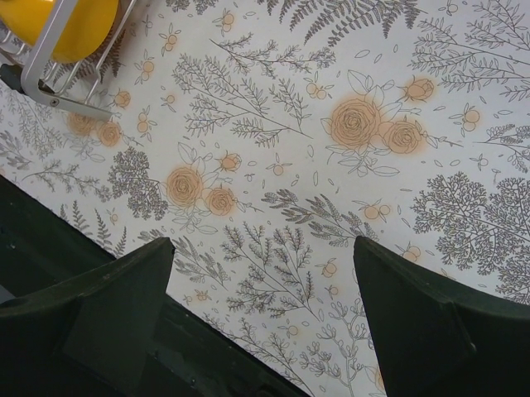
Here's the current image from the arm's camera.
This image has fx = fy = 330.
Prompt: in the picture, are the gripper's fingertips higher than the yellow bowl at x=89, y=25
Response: no

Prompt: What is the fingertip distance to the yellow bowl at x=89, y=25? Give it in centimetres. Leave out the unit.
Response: 24.6

